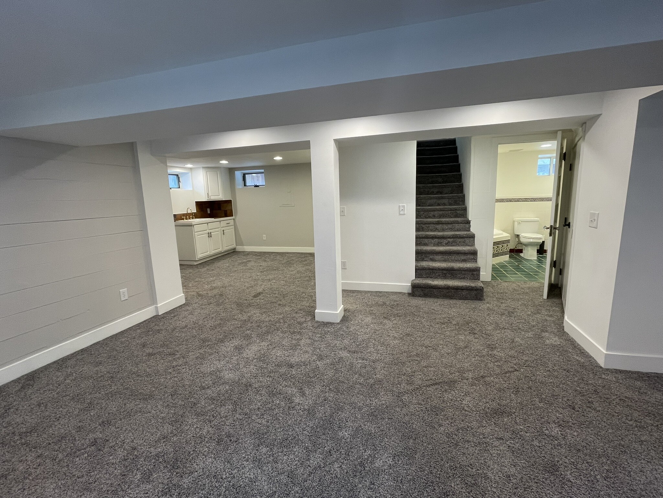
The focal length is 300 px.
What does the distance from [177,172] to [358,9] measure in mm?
6434

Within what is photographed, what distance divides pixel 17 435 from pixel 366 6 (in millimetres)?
2851

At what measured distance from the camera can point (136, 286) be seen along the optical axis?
334 cm

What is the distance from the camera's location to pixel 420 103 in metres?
1.72

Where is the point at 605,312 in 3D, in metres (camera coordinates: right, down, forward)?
(2.07, 0.48, 2.28)

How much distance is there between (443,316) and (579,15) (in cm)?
271

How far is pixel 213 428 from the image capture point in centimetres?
177

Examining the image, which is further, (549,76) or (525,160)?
(525,160)

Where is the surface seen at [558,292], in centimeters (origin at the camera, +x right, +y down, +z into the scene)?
(295, 56, 392)

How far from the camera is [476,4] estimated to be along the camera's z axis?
1.10 meters

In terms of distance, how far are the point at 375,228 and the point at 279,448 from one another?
2.89 metres

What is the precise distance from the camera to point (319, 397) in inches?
79.5

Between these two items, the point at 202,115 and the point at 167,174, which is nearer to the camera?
the point at 202,115

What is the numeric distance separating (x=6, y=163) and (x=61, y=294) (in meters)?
1.10

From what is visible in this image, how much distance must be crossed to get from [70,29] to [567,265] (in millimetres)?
4622

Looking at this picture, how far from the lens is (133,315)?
10.7 ft

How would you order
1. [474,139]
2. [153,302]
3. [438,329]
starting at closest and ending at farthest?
[438,329] → [153,302] → [474,139]

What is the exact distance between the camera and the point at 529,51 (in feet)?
3.73

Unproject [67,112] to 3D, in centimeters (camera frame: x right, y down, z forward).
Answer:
(-160, -83, 183)

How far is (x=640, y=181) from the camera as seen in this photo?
202cm

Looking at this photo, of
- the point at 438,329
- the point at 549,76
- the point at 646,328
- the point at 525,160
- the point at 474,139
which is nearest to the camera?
the point at 549,76

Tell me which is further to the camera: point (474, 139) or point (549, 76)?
point (474, 139)

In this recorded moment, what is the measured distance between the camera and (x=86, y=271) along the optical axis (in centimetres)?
283
